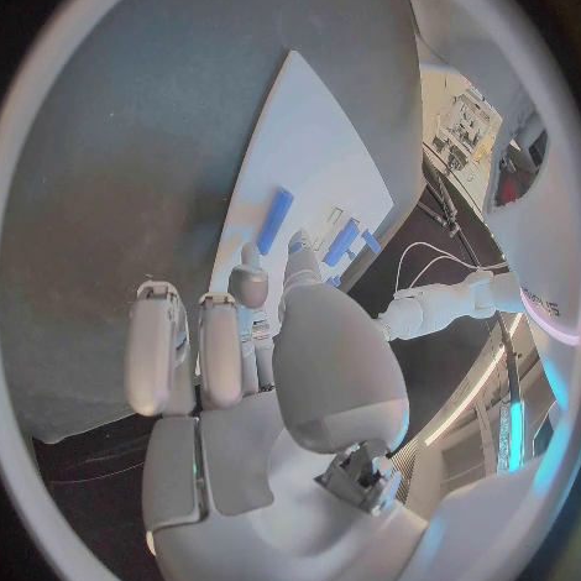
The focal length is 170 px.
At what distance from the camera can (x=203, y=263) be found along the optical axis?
5.22 inches

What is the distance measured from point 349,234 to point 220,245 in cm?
16.2

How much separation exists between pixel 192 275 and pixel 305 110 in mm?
139

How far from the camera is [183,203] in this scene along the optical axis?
0.289ft

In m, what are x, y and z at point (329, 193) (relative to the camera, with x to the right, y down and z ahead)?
(0.043, -0.086, 0.169)

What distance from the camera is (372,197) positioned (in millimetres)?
244

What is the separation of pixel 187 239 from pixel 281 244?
9.8 centimetres

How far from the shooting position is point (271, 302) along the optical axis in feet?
0.86

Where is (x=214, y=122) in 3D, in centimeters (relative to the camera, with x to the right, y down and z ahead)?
(-4.1, -7.4, 6.8)

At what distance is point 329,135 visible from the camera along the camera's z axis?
116 mm

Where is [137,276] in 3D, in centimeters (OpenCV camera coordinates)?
(-11.4, -0.9, 9.3)

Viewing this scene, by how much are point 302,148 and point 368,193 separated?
0.17 metres

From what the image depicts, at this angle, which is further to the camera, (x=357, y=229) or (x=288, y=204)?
(x=357, y=229)

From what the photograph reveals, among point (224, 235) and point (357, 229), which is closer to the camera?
point (224, 235)

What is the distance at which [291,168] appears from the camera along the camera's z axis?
0.392 feet

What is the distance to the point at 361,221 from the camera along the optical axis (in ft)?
0.92

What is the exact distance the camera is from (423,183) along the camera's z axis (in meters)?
0.47

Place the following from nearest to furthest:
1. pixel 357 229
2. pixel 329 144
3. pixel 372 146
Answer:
1. pixel 329 144
2. pixel 372 146
3. pixel 357 229

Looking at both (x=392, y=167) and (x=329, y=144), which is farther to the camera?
(x=392, y=167)

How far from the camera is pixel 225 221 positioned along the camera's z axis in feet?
0.39

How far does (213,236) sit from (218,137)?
6.2 centimetres

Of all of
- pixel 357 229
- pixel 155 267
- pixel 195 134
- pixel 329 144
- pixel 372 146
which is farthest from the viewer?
pixel 357 229

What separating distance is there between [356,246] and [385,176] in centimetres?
14.3
